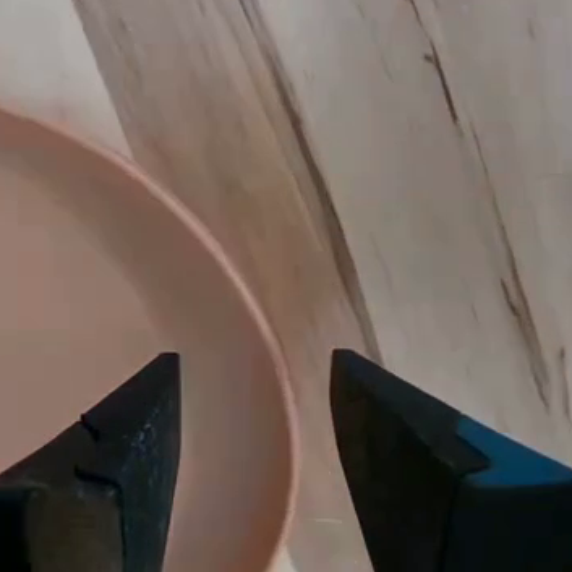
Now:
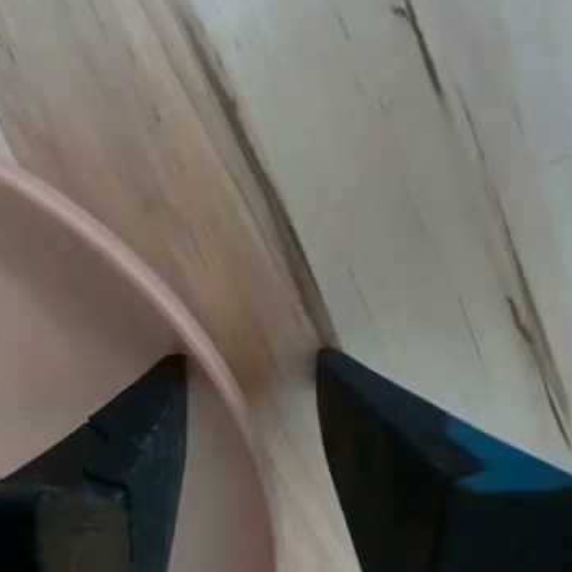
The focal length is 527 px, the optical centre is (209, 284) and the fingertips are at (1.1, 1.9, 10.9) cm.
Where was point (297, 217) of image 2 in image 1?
[339, 206]
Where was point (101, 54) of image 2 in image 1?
[203, 77]
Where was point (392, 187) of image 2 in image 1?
[415, 187]
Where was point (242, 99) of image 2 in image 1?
[306, 117]
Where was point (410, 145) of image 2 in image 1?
[431, 156]
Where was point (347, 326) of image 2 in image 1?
[373, 295]
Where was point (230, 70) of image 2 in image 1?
[299, 95]
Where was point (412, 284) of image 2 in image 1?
[427, 264]
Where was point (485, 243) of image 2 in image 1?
[485, 237]
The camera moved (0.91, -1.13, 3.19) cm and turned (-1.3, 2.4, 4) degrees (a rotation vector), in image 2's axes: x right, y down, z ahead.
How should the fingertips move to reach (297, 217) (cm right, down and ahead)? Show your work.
In image 1: (339, 206)
Lens distortion: small
Without the rotation = (339, 206) rotated by (1.3, -2.4, -4) degrees = (310, 186)
Shift in y = 186 - 217 = -31 px
Pixels from centre = 186 - 284 = -98 px
Depth = (focal length * move down - pixels from centre * move ahead) / shift = (527 * (-1.13) - (-98) * 3.19) / (-31) = (-595.51 - (-312.62)) / (-31) = -282.89 / (-31) = 9.1 cm
Right of the camera = (x - centre x) * depth / focal length = (297 - 209) * 9.1 / 527 = 1.5 cm
Down from the camera = (y - centre y) * depth / focal length = (217 - 284) * 9.1 / 527 = -1.2 cm
From the fingertips = (right, down, depth) - fingertips = (1.5, -1.2, 9.1) - (1.1, 1.9, 10.9) = (0.4, -3.1, -1.8) cm
Is that point where the fingertips would close? no
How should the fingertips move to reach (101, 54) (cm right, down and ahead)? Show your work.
In image 1: (203, 77)
Lens distortion: small
Without the rotation = (203, 77) rotated by (1.3, -2.4, -4) degrees = (166, 64)
Shift in x = 166 - 101 = 65 px
Pixels from centre = 166 - 209 = -43 px
Depth = (focal length * move right - pixels from centre * move ahead) / shift = (527 * 0.91 - (-43) * 3.19) / 65 = (479.57 - (-137.17)) / 65 = 616.74 / 65 = 9.5 cm
Right of the camera = (x - centre x) * depth / focal length = (101 - 209) * 9.5 / 527 = -1.9 cm
Down from the camera = (y - centre y) * depth / focal length = (54 - 284) * 9.5 / 527 = -4.1 cm
From the fingertips = (right, down, depth) - fingertips = (-1.9, -4.1, 9.5) - (1.1, 1.9, 10.9) = (-3.0, -6.0, -1.4) cm
Is that point where the fingertips would close? no
